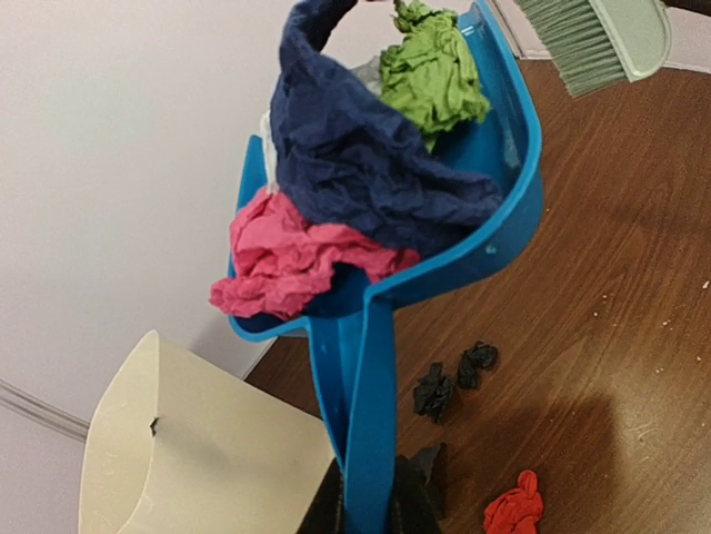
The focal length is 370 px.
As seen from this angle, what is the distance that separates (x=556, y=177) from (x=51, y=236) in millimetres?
757

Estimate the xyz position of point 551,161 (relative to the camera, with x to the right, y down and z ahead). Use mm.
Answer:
(268, -167, 475)

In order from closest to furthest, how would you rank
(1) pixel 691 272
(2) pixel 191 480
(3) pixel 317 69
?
1. (3) pixel 317 69
2. (2) pixel 191 480
3. (1) pixel 691 272

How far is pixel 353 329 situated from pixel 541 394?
0.31 meters

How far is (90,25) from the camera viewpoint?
358 mm

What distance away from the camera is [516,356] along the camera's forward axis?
373 mm

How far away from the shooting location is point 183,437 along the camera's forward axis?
0.24 metres

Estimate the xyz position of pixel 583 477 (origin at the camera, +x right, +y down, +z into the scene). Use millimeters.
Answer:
(194, 177, 261)

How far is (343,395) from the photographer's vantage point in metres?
0.09

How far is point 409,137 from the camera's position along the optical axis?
8.4 cm

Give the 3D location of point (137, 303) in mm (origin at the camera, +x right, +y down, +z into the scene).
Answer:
(-384, 42, 551)

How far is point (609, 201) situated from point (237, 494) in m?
0.50

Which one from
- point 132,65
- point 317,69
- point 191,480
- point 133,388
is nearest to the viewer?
point 317,69

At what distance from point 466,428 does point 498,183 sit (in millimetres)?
333

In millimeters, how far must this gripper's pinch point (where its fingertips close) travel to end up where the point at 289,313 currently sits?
50

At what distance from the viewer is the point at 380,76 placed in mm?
109

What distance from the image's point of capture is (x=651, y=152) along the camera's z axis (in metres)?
0.37

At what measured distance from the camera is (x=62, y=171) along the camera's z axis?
0.42 meters

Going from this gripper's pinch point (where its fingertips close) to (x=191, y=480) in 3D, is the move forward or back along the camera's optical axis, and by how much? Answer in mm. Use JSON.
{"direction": "forward", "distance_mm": 134}

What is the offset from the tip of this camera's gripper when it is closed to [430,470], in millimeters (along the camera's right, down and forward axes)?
(66, 142, 252)

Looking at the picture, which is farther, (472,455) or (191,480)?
(472,455)

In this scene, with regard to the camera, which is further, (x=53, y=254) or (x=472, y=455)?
(x=53, y=254)

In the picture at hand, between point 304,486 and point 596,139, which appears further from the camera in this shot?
point 596,139

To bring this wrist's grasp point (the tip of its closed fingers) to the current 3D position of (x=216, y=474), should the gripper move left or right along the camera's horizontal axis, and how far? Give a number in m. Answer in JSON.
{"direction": "left", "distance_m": 0.116}

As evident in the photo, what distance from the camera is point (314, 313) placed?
4.31 inches

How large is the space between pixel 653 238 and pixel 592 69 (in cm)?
20.1

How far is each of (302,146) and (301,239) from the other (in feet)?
0.08
